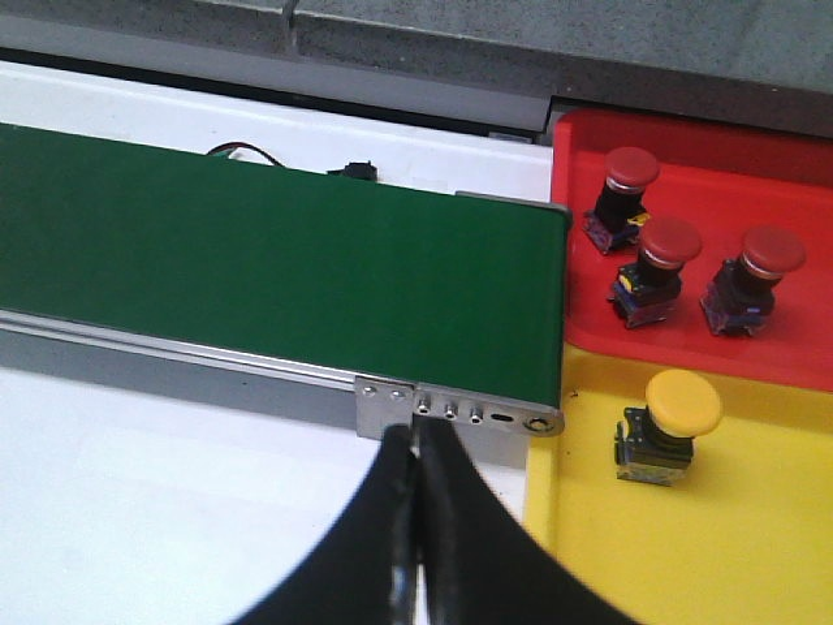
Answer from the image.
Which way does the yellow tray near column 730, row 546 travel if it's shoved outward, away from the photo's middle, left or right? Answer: right
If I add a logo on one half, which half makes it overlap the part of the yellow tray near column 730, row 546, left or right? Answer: right
